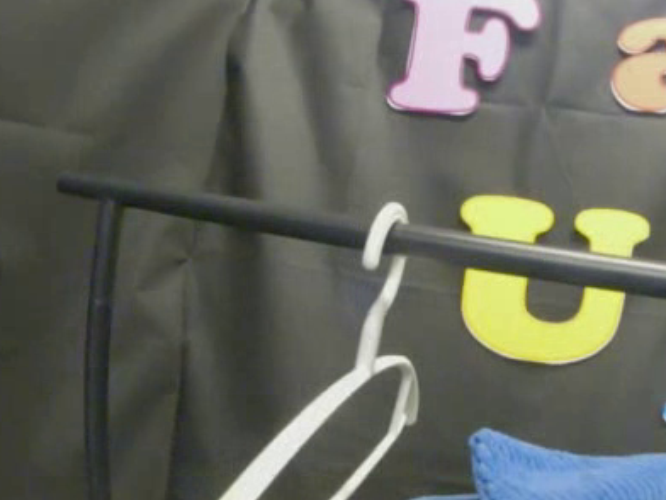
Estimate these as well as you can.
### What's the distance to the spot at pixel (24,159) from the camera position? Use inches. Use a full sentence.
Looking through the camera, the spot at pixel (24,159) is about 29.7 inches away.

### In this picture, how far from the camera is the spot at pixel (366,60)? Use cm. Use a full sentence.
The z-distance from the camera to the spot at pixel (366,60) is 103.6 centimeters.

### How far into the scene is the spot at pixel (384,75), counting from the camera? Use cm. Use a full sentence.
Seen from the camera, the spot at pixel (384,75) lies at a depth of 102.5 centimeters.

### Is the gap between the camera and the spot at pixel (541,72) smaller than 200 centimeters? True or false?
true

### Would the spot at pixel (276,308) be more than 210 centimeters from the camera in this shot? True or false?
false

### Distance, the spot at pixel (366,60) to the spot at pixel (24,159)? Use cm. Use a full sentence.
Taking depth into account, the spot at pixel (366,60) and the spot at pixel (24,159) are 68.3 centimeters apart.

